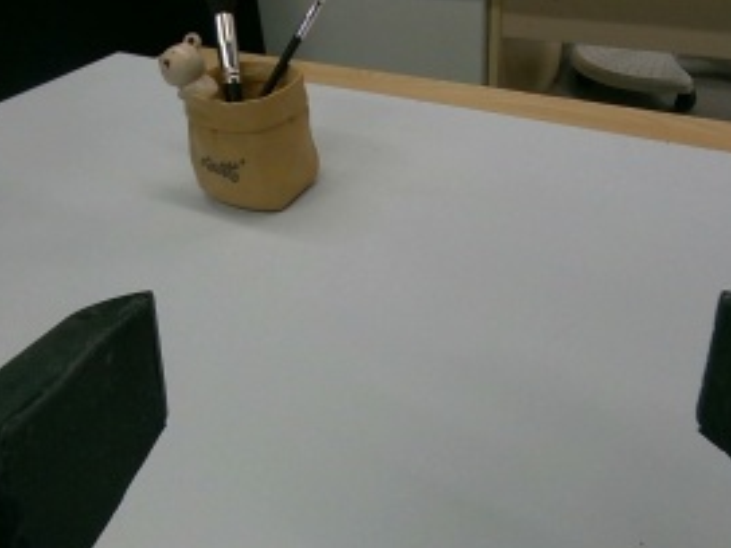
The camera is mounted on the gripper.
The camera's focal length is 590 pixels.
[request] Which has the larger depth value, pixel (x=157, y=527) or pixel (x=12, y=283)? Answer in JSON.
[reply] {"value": "pixel (x=12, y=283)"}
[request] Can you tell how far pixel (x=361, y=100) is from the camera (m)? A rough figure will do. Answer in JSON.
[reply] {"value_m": 0.52}
[request] What's the range from the camera to pixel (x=122, y=17) (m)? A rough figure will do. Answer in JSON.
[reply] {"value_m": 1.28}
[request] Estimate the distance between the camera and pixel (x=38, y=4). In m, please. A rough figure will do. Answer in JSON.
[reply] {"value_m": 1.12}
[request] Find the depth of pixel (x=474, y=205). In m, please. A rough figure will do. Answer in JSON.
[reply] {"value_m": 0.37}
[request] Checking: how far is pixel (x=361, y=100) from pixel (x=157, y=527) (m)? A rough figure will do. Answer in JSON.
[reply] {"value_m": 0.40}
[request] Given 3 meters, is pixel (x=372, y=49) nearer the camera than that? Answer in JSON.
[reply] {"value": true}
